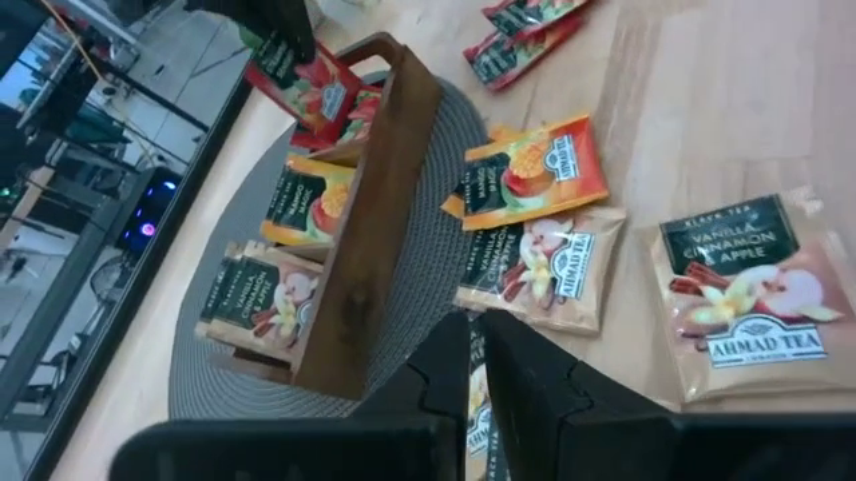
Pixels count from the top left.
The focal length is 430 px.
### Which direction, right or left as seen in the image, should the red packet at (313, 88) be nudged to get it closer to the orange packet at (532, 178)?
right

### Tallying items from right to left across the image, does the red packet at (313, 88) get tallied before the beige Vanilla Cinnamon Apple packet at (753, 273)?
no

### If the orange-yellow tea packet at (313, 186) were nudged slightly leftward in the image, would it get farther sideways from the orange packet at (532, 178)?
yes

### If you swept your gaze across the photo from one side edge to the other, which edge, right or left, should you start from to reach the beige Vanilla Cinnamon Apple packet at (753, 273) as early as possible?
right

### Pushing a blind up over this picture from the bottom, which disappears first: the red packet at (313, 88) or the orange-yellow tea packet at (313, 186)?
the orange-yellow tea packet

### If you swept your eyes up from the bottom edge of the picture, which of the orange-yellow tea packet at (313, 186) or the beige Vanilla Cinnamon Apple packet at (753, 273) would you come to first?
the beige Vanilla Cinnamon Apple packet

